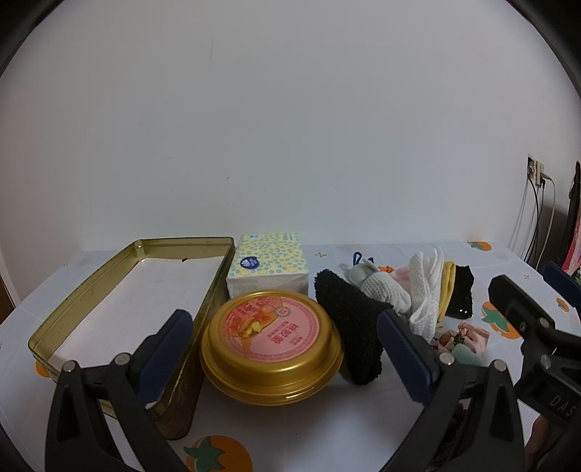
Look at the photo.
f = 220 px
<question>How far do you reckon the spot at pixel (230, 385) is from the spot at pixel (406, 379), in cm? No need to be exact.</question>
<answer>11 cm</answer>
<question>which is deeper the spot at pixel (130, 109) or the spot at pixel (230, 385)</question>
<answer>The spot at pixel (130, 109)</answer>
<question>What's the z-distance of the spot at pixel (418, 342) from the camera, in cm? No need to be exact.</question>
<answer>7 cm</answer>
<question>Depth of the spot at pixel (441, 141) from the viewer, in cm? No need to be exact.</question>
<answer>33 cm</answer>
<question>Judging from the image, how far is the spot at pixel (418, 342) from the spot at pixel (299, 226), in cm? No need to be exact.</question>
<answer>35 cm</answer>
